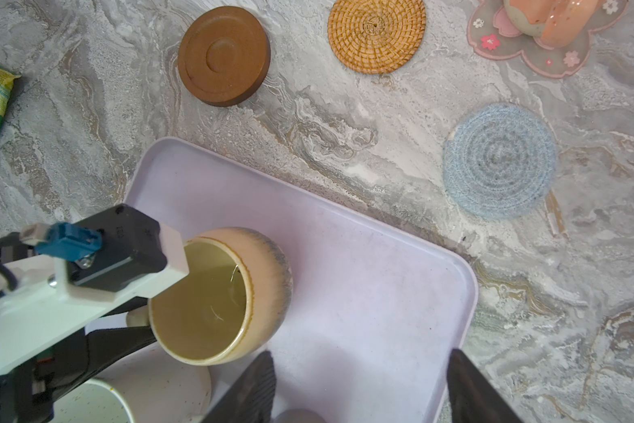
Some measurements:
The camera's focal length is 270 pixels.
**In an upside-down mirrored copy of this picture, flipped only top to bottom, which half holds the beige mug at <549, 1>: right or left?**
right

**To retreat from the beige mug, should a gripper at the image's centre head right or left in the picture?**
left

**The grey-blue coaster at <501, 150> sits toward which compass direction, west or east, if this photo was taken with the camera level and looking south?**
west

**Which image direction, left or right, takes a centred tool toward the pink flower coaster at <498, 42>?**
right

